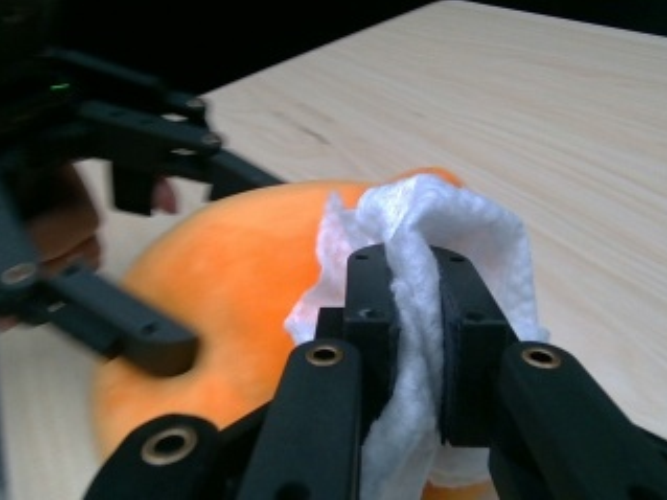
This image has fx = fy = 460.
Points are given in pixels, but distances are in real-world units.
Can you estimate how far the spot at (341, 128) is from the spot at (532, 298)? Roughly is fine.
12 in.
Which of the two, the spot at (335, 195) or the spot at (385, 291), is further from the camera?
The spot at (335, 195).
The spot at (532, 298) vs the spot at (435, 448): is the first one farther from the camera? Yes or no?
Yes.
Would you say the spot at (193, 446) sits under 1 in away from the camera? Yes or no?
No.
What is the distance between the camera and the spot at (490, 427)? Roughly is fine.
3 in.
